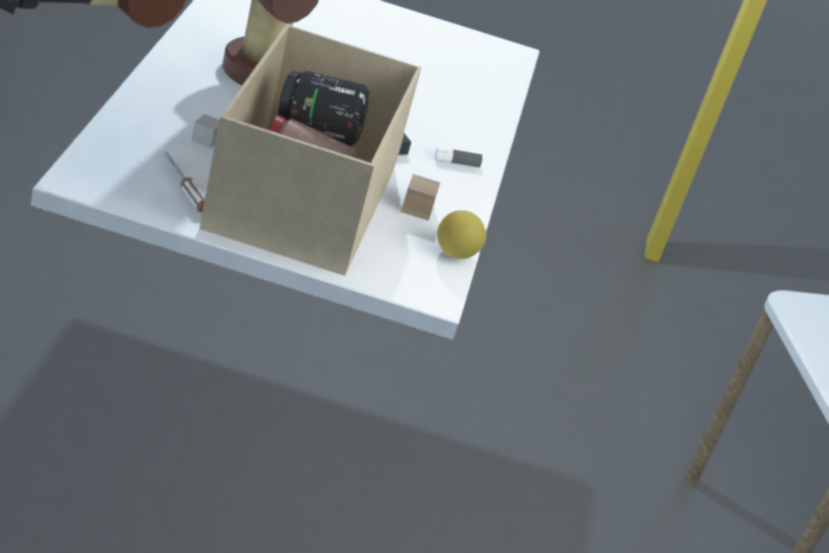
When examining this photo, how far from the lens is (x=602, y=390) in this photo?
300.5cm

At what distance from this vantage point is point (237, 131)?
69.95 inches

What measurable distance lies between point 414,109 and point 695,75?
91.67 inches

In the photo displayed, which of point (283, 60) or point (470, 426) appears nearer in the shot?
point (283, 60)

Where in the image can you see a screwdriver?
(187, 185)

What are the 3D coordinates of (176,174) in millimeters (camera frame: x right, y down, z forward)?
(-321, -138, 1940)

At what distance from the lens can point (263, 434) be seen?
2.651 m

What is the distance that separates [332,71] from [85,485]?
88.3cm

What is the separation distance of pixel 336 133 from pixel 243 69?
0.327 m

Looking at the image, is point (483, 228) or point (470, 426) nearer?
point (483, 228)

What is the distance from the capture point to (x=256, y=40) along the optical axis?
2174mm

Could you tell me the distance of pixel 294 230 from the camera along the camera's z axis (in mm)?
1838

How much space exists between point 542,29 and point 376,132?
2.432m

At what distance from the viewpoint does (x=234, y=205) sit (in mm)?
1836

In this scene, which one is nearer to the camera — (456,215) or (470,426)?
(456,215)

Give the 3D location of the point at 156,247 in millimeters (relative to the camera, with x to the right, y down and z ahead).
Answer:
(-545, -61, 3035)

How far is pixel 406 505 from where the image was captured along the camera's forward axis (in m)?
2.591

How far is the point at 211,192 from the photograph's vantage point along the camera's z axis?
1.832 metres
